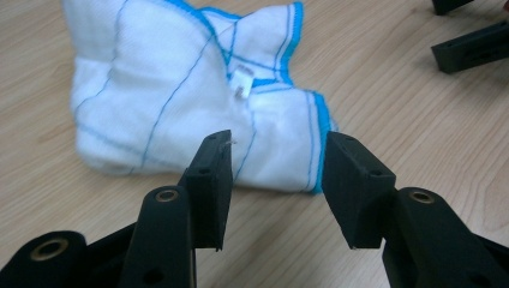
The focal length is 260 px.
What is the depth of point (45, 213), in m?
0.15
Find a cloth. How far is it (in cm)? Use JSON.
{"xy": [163, 51], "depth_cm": 13.9}
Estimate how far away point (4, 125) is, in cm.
18.3
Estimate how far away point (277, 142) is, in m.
0.15
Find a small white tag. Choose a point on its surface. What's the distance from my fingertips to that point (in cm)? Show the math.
Where the fingertips would meet: pixel (276, 161), depth ≈ 11.4 cm
Small white tag: pixel (243, 76), depth ≈ 17.2 cm
Forward = object depth − fingertip depth = 17.2 − 11.4 = 5.8 cm
Right of the fingertips ≈ -1.7 cm
Down from the fingertips ≈ -5.2 cm
Total distance = √(forward² + right² + down²) = √(5.8² + (-1.7)² + (-5.2)²) = 8.0 cm
